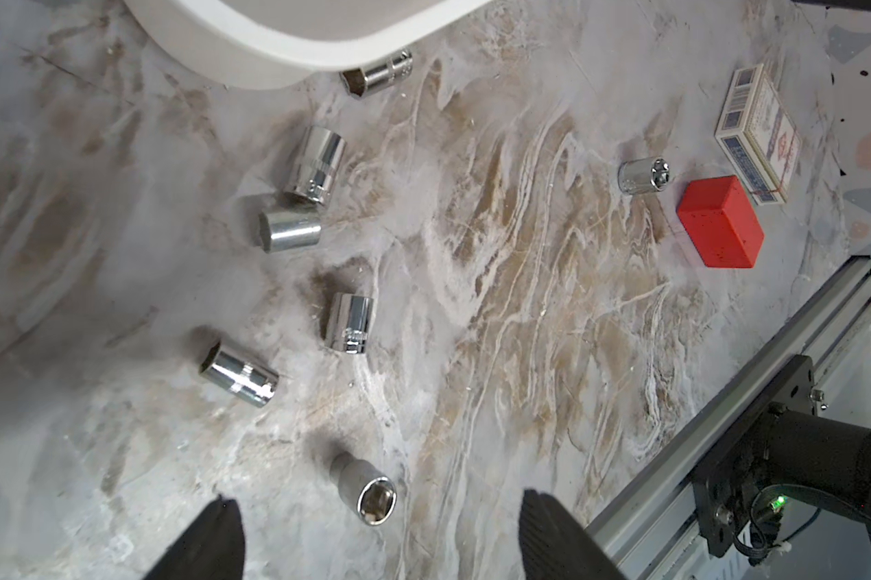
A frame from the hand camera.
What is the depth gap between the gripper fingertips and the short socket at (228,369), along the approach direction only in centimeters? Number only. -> 6.0
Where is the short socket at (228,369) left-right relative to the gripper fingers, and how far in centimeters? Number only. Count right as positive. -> -5.2
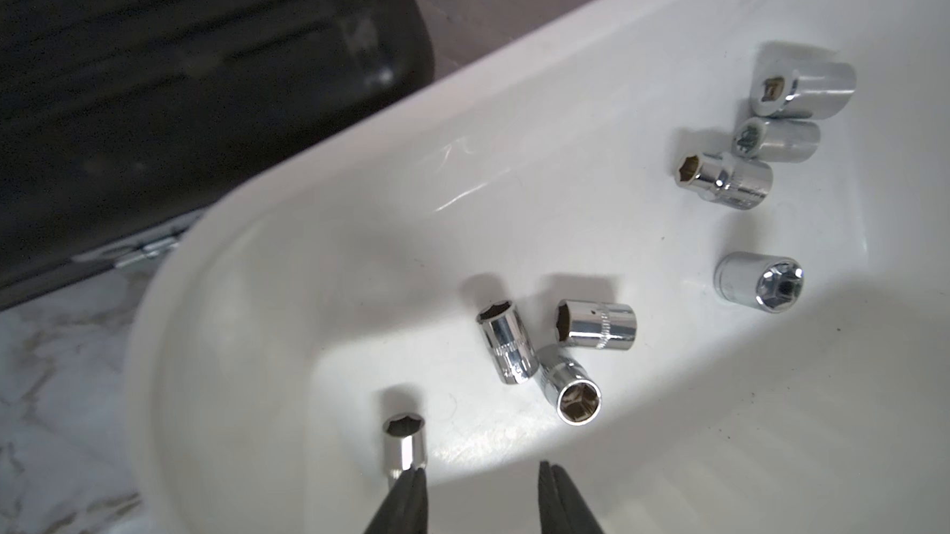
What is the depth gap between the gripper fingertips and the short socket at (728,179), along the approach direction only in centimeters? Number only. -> 6.6
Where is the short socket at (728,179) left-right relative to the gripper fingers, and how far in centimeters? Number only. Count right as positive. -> 8.5
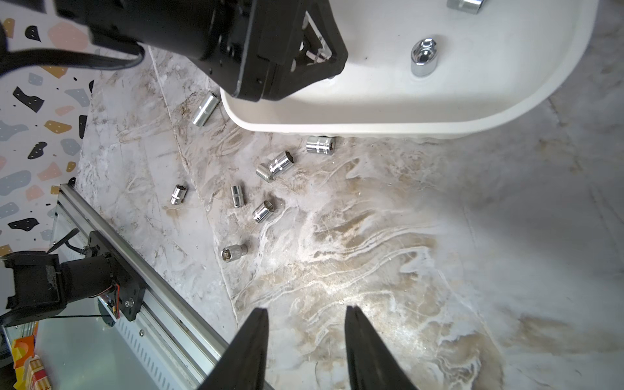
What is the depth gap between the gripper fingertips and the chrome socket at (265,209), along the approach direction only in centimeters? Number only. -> 14.9
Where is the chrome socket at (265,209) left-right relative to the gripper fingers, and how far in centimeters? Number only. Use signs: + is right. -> -4.9
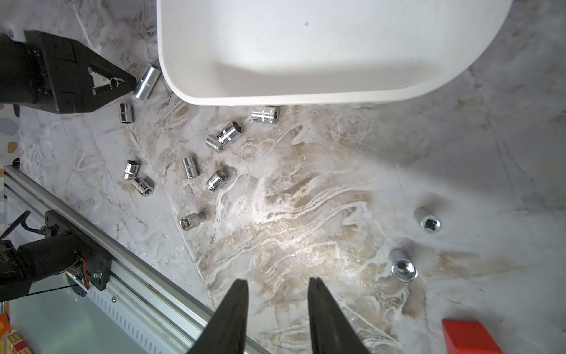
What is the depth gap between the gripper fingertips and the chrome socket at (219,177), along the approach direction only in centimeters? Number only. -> 14.6
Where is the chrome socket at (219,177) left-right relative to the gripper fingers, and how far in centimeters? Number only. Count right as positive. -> -7.3
